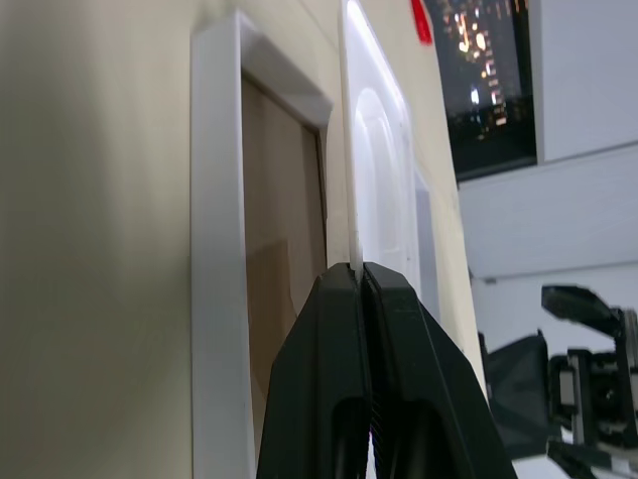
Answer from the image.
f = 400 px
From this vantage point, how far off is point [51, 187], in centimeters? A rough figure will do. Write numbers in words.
Eight centimetres.
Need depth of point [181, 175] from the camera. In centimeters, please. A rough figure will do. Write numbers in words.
Twelve centimetres.
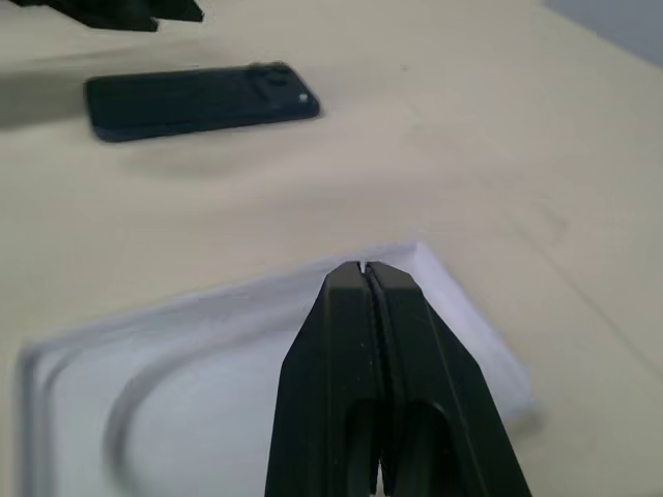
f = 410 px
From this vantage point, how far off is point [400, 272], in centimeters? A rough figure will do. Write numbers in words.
Eight centimetres.
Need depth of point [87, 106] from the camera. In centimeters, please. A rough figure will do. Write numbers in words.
Twenty-eight centimetres.
